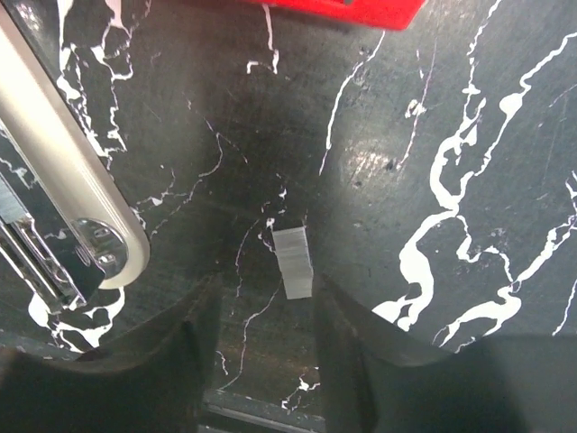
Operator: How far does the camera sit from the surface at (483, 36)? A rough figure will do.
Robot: Approx. 5 inches.
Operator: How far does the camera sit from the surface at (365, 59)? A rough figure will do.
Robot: Approx. 5 inches.
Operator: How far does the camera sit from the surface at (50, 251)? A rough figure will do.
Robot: Approx. 5 inches.
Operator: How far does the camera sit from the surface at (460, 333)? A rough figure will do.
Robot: Approx. 7 inches.
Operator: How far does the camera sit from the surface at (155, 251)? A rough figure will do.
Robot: Approx. 6 inches.
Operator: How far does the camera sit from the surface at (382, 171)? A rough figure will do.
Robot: Approx. 6 inches.
